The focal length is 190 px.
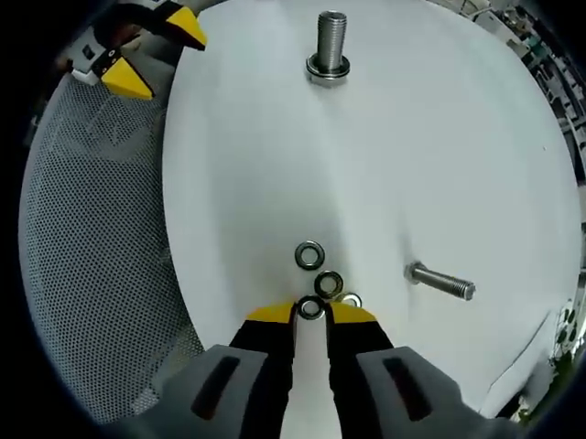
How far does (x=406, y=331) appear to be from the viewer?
0.117 metres

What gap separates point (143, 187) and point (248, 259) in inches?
5.50

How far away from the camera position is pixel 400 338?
0.384 feet

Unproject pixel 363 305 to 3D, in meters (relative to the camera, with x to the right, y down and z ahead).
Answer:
(0.041, 0.062, 0.121)

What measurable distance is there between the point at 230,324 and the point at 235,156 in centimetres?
12.8

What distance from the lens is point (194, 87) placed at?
0.477 feet

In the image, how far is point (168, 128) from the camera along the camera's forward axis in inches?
5.57

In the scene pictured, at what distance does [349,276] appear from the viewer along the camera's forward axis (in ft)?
0.405

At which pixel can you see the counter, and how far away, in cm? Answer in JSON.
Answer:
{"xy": [275, 155], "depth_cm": 13.3}

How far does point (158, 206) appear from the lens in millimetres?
150

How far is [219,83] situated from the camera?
14.3 centimetres

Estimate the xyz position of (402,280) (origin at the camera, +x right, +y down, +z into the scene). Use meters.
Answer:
(0.069, 0.045, 0.121)

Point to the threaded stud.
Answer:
[330, 44]

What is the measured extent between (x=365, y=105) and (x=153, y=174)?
213 mm

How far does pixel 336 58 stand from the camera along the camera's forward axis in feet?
0.356

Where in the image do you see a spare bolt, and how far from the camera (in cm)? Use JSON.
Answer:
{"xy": [441, 280], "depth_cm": 8.3}

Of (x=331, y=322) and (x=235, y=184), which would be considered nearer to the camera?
(x=331, y=322)

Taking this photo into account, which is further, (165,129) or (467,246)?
(165,129)

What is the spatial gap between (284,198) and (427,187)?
0.355 ft

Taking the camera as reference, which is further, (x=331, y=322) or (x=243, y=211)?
(x=243, y=211)
